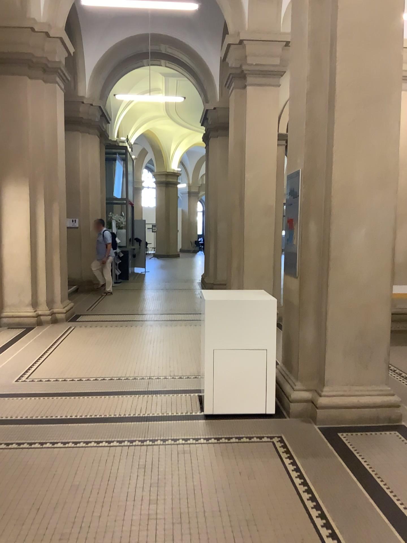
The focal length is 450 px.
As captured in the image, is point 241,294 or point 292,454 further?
point 241,294

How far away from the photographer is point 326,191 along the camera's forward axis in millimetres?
3613

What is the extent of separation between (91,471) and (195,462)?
2.22 feet

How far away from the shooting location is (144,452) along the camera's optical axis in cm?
317

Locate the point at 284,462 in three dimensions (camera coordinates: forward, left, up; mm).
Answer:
(3039, -548, -1324)

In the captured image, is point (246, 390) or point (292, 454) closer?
point (292, 454)

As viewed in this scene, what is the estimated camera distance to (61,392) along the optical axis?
4.25 meters

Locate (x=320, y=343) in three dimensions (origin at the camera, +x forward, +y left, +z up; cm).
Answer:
(376, -98, -65)

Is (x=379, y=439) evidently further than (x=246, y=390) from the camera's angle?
No

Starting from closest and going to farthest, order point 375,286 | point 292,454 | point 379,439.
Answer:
point 292,454 < point 379,439 < point 375,286

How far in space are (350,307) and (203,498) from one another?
189cm

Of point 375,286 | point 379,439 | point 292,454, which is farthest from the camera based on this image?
point 375,286

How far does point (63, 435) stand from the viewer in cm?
341

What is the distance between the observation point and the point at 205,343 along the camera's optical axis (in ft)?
12.3

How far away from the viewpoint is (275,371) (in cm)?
410

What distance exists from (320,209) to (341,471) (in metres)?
1.93

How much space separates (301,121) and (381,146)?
2.22 ft

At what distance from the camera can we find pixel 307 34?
3.67 metres

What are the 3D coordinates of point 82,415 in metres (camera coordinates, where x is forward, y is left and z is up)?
(3.76, 1.00, -1.25)

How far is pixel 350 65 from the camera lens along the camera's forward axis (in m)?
3.53

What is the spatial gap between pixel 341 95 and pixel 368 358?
7.00ft

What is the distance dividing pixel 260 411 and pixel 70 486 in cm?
163

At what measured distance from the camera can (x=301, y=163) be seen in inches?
148
